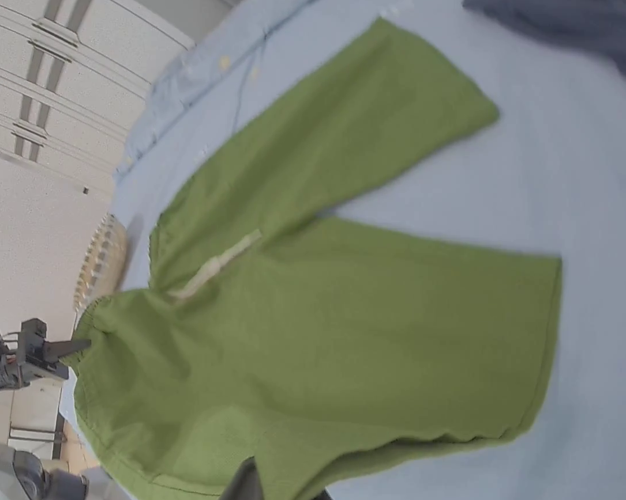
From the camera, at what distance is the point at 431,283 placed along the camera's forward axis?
0.194 meters

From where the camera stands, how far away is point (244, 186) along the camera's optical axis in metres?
0.348

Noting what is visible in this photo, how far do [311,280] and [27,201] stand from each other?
2.660 metres

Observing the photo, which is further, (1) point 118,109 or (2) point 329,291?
(1) point 118,109

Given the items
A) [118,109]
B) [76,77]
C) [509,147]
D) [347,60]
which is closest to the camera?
[509,147]

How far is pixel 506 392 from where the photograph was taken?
0.133 meters

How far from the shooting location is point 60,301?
2124 millimetres

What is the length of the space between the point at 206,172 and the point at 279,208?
0.234m

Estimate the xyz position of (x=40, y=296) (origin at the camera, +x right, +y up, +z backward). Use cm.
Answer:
(-244.3, -32.3, -199.4)

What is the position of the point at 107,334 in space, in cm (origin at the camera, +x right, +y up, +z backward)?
(-27.2, -10.6, -32.6)

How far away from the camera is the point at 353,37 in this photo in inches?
15.25

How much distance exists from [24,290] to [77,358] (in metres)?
2.691

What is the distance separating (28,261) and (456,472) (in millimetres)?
2989

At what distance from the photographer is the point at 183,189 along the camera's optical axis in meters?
0.495

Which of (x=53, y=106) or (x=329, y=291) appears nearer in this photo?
(x=329, y=291)

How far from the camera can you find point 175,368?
28.0cm

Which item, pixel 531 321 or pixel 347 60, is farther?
pixel 347 60

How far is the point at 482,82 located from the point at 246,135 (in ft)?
1.025

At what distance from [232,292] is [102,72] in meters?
1.537

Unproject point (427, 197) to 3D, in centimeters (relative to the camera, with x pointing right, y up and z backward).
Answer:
(8.8, 4.2, -22.8)

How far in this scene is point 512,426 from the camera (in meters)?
0.125

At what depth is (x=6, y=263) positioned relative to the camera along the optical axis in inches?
67.48

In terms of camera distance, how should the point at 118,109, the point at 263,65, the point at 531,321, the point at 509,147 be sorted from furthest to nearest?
the point at 118,109 → the point at 263,65 → the point at 509,147 → the point at 531,321
